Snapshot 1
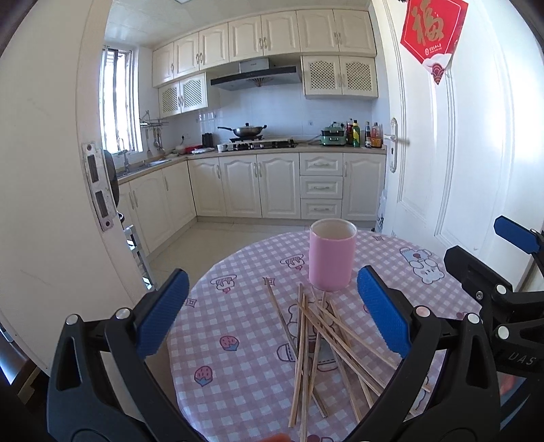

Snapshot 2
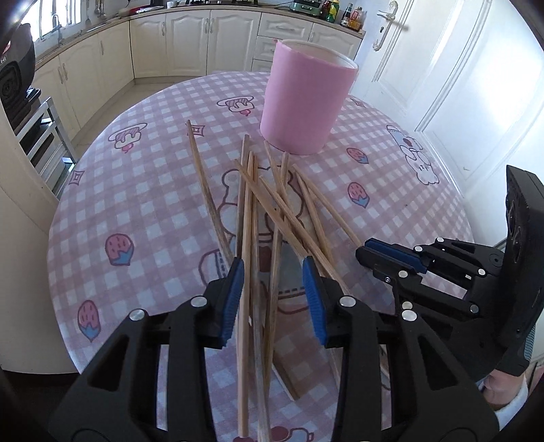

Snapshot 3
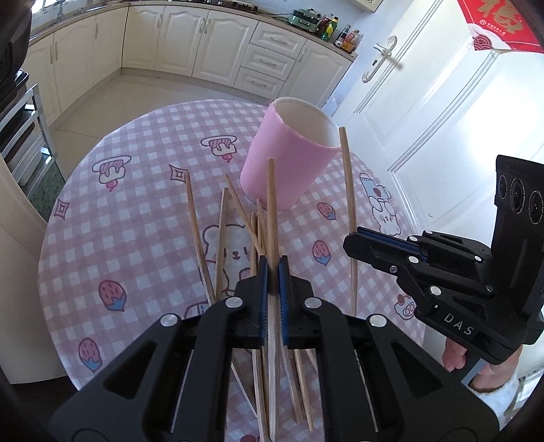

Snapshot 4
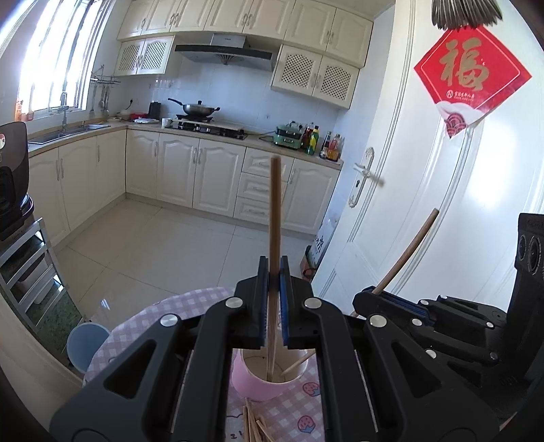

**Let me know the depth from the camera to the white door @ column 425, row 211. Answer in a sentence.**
The estimated depth of the white door @ column 425, row 211 from the camera is 0.45 m.

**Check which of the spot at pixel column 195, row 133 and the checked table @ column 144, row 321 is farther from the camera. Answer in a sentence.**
Of the spot at pixel column 195, row 133 and the checked table @ column 144, row 321, the more distant from the viewpoint is the spot at pixel column 195, row 133.

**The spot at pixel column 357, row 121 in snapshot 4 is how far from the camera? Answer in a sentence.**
The spot at pixel column 357, row 121 in snapshot 4 appears at a camera distance of 1.55 m.

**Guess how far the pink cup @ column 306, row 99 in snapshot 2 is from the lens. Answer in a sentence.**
The depth of the pink cup @ column 306, row 99 in snapshot 2 is 0.17 m.

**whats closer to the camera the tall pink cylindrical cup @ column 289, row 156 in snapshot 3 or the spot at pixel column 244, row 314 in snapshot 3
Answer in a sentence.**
Looking at the tall pink cylindrical cup @ column 289, row 156 in snapshot 3 and the spot at pixel column 244, row 314 in snapshot 3, the camera sits closer to the spot at pixel column 244, row 314 in snapshot 3.

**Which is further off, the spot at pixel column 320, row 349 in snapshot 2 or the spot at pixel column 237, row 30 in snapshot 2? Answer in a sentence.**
Of the spot at pixel column 320, row 349 in snapshot 2 and the spot at pixel column 237, row 30 in snapshot 2, the camera is farther from the spot at pixel column 237, row 30 in snapshot 2.

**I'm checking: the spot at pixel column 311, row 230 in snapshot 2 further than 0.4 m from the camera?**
no

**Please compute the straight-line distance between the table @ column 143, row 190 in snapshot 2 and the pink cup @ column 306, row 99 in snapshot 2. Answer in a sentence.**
The distance of the table @ column 143, row 190 in snapshot 2 from the pink cup @ column 306, row 99 in snapshot 2 is about 0.17 m.

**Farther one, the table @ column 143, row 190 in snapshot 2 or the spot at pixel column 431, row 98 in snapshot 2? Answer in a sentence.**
Out of the table @ column 143, row 190 in snapshot 2 and the spot at pixel column 431, row 98 in snapshot 2, the one further from the camera is the spot at pixel column 431, row 98 in snapshot 2.

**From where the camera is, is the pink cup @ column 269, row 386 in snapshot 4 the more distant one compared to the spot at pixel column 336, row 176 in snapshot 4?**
no

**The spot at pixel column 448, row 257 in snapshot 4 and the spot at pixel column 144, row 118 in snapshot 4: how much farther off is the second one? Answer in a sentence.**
Compared with the spot at pixel column 448, row 257 in snapshot 4, the spot at pixel column 144, row 118 in snapshot 4 is farther from the lens by 1.38 m.

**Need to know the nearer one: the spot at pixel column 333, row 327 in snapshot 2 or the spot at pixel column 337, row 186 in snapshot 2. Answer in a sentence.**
Looking at the spot at pixel column 333, row 327 in snapshot 2 and the spot at pixel column 337, row 186 in snapshot 2, what sits nearer the lens is the spot at pixel column 333, row 327 in snapshot 2.

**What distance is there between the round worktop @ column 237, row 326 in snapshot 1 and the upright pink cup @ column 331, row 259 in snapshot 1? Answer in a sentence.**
Measured point to point, the round worktop @ column 237, row 326 in snapshot 1 and the upright pink cup @ column 331, row 259 in snapshot 1 are 0.18 m apart.

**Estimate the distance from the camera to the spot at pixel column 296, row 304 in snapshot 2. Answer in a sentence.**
The distance from the camera to the spot at pixel column 296, row 304 in snapshot 2 is 0.14 m.

